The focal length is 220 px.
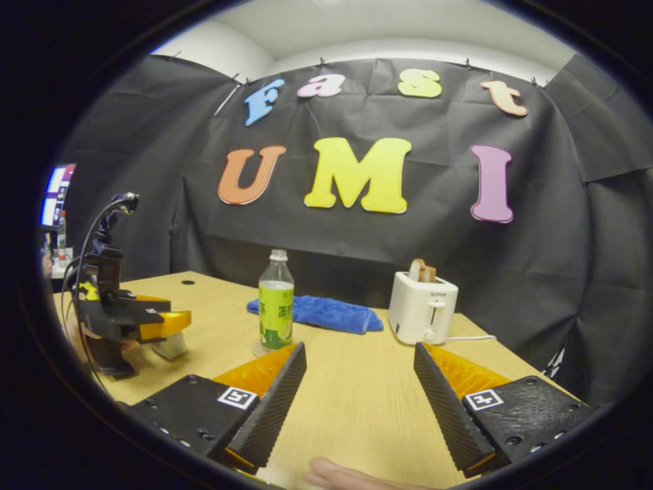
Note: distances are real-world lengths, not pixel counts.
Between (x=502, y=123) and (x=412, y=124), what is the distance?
1.166 ft

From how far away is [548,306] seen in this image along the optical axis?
413 mm

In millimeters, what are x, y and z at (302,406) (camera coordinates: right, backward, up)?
(-42, -217, -233)

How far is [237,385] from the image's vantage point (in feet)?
0.256

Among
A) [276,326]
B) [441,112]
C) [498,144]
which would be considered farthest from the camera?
[441,112]

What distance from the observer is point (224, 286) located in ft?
2.447

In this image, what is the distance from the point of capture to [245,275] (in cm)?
83.5

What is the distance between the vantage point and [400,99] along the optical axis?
71.3 cm

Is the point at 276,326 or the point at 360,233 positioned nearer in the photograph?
the point at 276,326

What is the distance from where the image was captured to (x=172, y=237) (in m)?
0.851

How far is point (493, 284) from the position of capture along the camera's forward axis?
0.541 m

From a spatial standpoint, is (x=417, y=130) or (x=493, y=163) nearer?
(x=493, y=163)

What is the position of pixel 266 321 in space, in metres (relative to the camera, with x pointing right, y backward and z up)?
(-0.108, -0.359, -0.146)

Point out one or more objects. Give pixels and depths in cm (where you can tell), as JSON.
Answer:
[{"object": "bottle", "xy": [276, 309], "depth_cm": 35.6}, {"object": "partly hidden teapot", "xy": [170, 346]}]

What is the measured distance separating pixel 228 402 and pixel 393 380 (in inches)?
12.97

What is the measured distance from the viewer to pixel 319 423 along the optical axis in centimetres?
18.4

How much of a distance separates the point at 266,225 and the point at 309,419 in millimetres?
736

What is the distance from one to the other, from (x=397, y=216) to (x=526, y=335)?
24.87 inches
